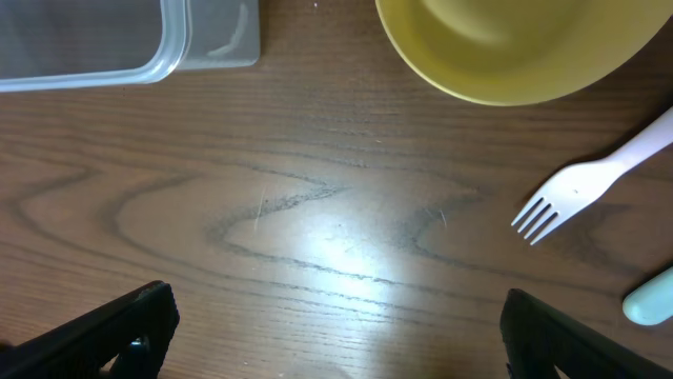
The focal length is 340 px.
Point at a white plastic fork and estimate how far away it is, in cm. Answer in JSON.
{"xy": [573, 188], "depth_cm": 18.9}
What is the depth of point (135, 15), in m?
0.219
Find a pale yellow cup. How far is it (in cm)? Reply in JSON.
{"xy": [503, 52], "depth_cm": 18.0}
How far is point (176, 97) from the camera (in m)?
0.230
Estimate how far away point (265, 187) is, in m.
0.235
